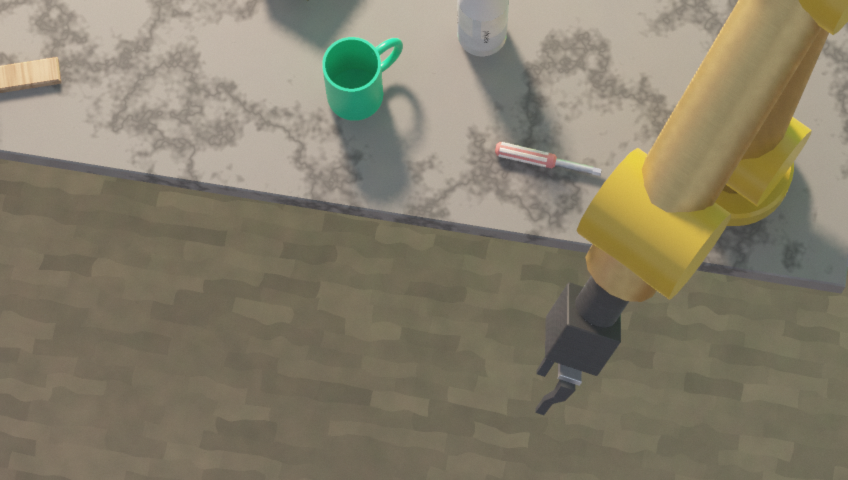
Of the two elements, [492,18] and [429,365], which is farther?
[429,365]

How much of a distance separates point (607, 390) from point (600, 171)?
32.81 inches

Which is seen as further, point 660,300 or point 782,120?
point 660,300

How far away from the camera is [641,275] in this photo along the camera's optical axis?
207.9cm

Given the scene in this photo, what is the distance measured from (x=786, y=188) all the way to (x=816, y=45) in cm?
38.8

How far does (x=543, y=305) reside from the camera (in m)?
3.289

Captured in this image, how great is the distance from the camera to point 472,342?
327.3 centimetres

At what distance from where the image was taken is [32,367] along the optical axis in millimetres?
3269

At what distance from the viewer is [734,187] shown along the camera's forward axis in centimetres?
237.0

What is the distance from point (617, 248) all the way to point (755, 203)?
350 millimetres

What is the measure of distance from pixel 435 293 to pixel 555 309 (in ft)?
3.596

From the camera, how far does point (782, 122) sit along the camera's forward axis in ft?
7.399

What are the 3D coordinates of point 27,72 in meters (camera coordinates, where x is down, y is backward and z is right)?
(-0.192, -2.519, -0.454)

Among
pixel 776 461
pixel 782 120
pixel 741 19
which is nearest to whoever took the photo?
pixel 741 19

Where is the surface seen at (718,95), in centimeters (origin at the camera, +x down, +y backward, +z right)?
(-13.1, -200.0, 26.8)

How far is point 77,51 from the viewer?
2.539 meters

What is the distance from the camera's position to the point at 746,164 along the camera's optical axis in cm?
233.9
